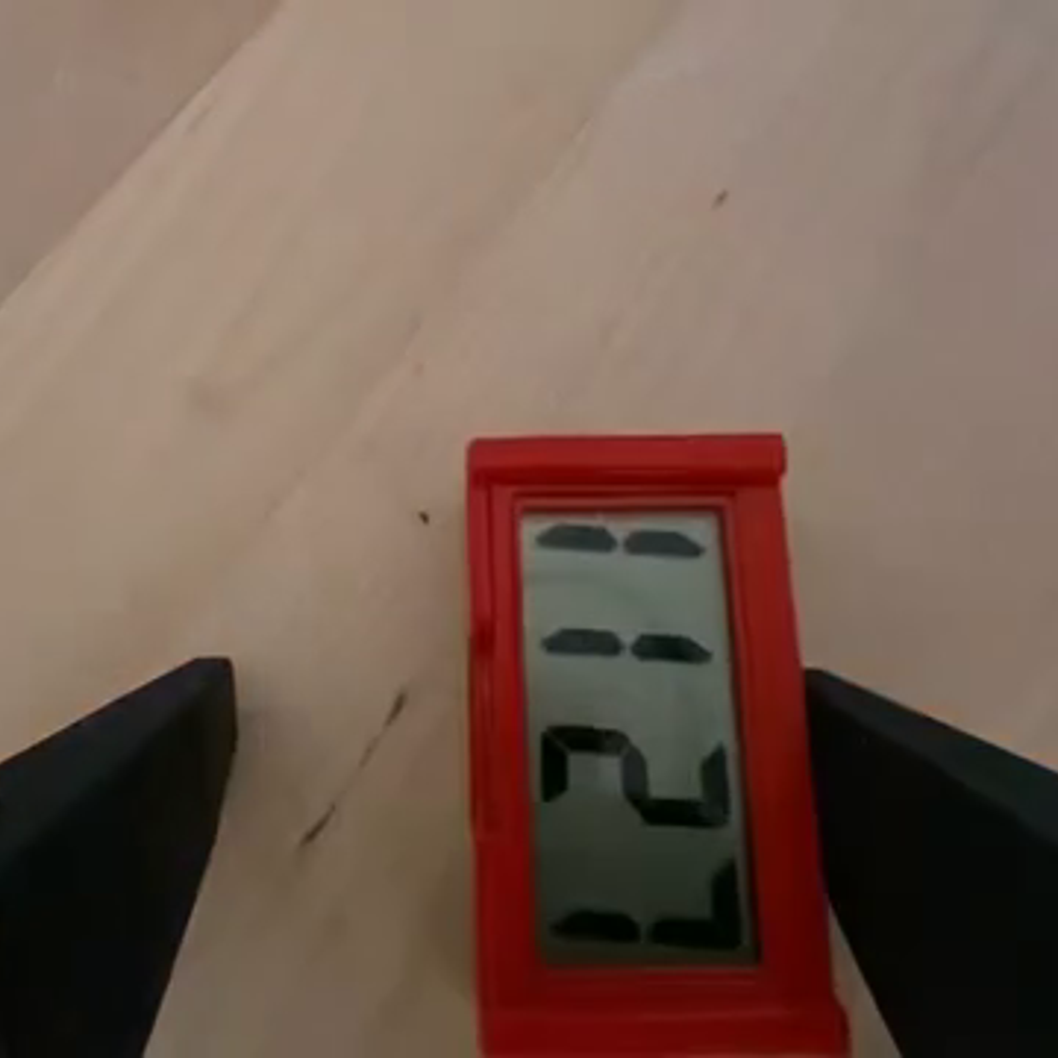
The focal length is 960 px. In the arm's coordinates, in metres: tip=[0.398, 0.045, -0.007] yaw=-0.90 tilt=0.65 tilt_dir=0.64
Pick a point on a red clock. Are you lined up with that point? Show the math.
Red clock: at (645, 733)
Spot straight below the gripper: (502, 704)
Offset right in the image ≈ 0.013 m
Offset up in the image ≈ -0.004 m
Image right, in the arm's axes = (cos(yaw), sin(yaw)) = (cos(-0.90), sin(-0.90)) = (0.622, -0.783)
Image up, in the arm's axes = (-sin(yaw), cos(yaw)) = (0.783, 0.622)
Move = offset right × image right + offset up × image up = 0.013 × (0.622, -0.783) + (-0.004) × (0.783, 0.622) = (0.005, -0.013) m
Target = tip + move = (0.398, 0.045) + (0.005, -0.013) = (0.403, 0.032) m
Distance to move = √(0.005² + (-0.013)²) = 0.014 m
Lined up (within 0.02 m)? 0.014 < 0.02, so yes
